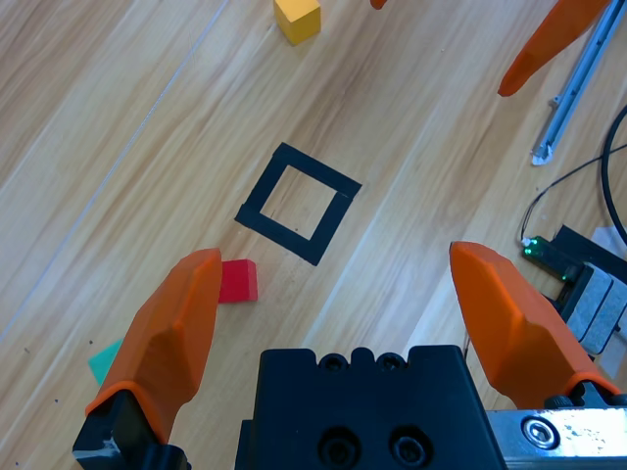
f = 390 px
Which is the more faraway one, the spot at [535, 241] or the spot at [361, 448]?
the spot at [535, 241]
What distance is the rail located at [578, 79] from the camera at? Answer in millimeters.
419mm
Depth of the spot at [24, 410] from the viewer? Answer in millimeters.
398mm
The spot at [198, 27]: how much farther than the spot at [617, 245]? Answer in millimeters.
65mm
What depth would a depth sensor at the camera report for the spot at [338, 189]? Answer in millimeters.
421mm
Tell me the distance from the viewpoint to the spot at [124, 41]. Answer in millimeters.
464mm
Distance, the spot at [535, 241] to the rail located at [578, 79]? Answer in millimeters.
192mm
